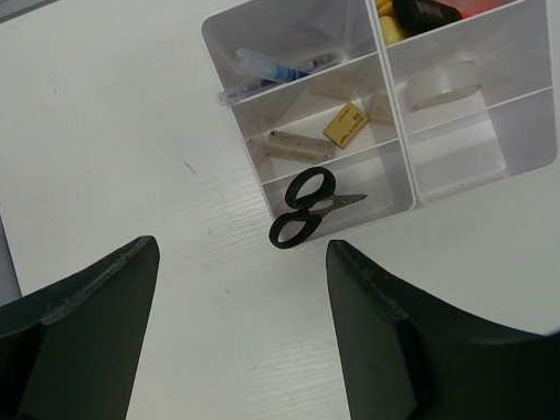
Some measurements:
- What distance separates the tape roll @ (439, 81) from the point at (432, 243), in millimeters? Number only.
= 130
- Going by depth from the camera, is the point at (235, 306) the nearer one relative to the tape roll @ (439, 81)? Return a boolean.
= False
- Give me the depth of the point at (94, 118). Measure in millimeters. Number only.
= 389
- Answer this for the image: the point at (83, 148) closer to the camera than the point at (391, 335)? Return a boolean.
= False
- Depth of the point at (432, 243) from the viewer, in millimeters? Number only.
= 363
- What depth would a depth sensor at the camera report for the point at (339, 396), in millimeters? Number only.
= 373
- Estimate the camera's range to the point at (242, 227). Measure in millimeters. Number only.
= 378
